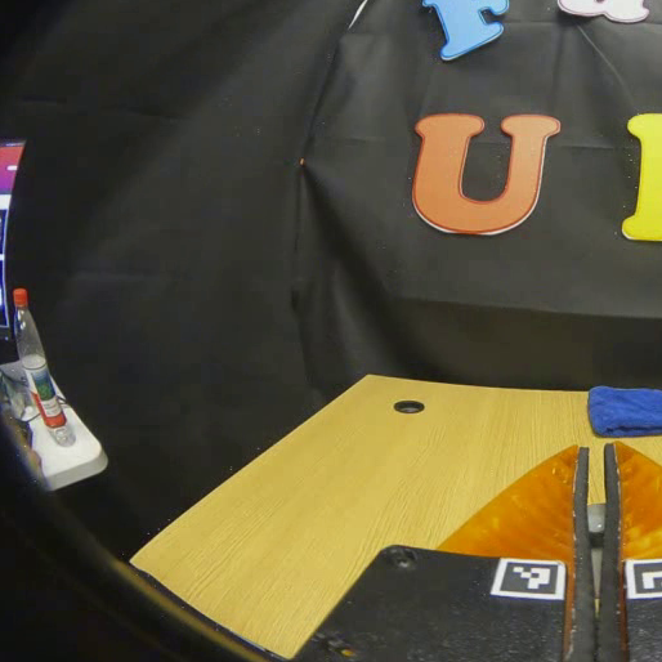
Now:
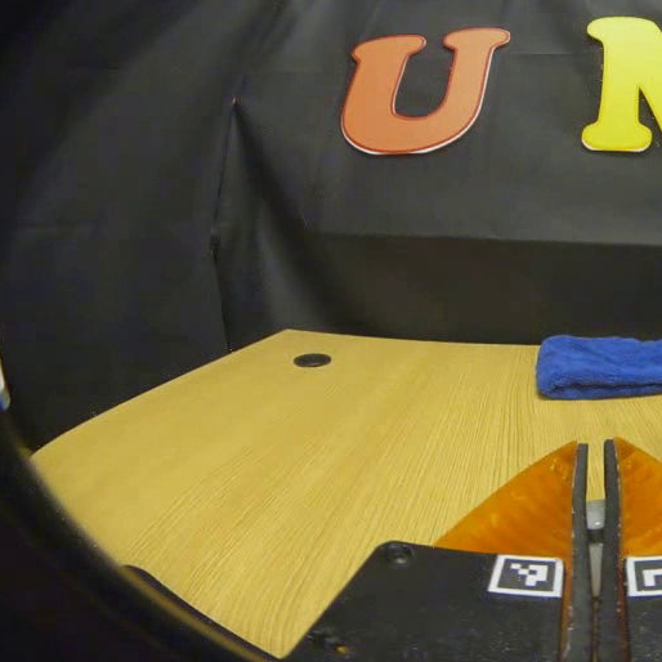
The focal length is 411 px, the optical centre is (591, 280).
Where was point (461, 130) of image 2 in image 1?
[522, 217]
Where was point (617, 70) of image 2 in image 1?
[652, 167]
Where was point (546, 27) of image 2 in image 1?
[591, 117]
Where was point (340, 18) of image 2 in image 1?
[397, 83]
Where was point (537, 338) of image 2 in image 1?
[583, 387]
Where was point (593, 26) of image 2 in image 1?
[632, 123]
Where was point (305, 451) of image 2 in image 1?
[446, 484]
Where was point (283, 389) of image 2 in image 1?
[393, 432]
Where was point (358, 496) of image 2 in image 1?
hidden
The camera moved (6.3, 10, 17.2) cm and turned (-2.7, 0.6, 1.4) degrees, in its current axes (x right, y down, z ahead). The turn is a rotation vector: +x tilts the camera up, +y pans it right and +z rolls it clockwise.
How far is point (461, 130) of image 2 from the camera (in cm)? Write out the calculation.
In image 1: (522, 217)
Lens distortion: too large to triangulate
Estimated depth ≈ 60.0 cm
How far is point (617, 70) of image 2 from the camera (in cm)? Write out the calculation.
In image 1: (652, 167)
Lens distortion: too large to triangulate
Estimated depth ≈ 60.2 cm
